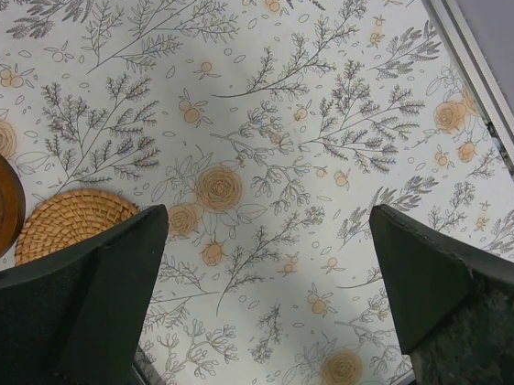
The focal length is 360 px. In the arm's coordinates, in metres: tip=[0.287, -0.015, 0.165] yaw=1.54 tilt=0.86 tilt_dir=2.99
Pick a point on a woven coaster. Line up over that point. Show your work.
Woven coaster: at (77, 215)
Going straight down, the gripper lands at: (246, 187)
Error right in the image ≈ -0.135 m
Error up in the image ≈ -0.019 m
Image right, in the arm's axes = (cos(yaw), sin(yaw)) = (cos(1.54), sin(1.54)) = (0.031, 1.000)
Image up, in the arm's axes = (-sin(yaw), cos(yaw)) = (-1.000, 0.031)
Move = error right × image right + error up × image up = -0.135 × (0.031, 1.000) + (-0.019) × (-1.000, 0.031) = (0.015, -0.136) m
Target = tip + move = (0.287, -0.015) + (0.015, -0.136) = (0.302, -0.151) m
Distance to move = √(0.015² + (-0.136)²) = 0.137 m
Lined up already (within 0.02 m)? 0.137 ≥ 0.02, so no
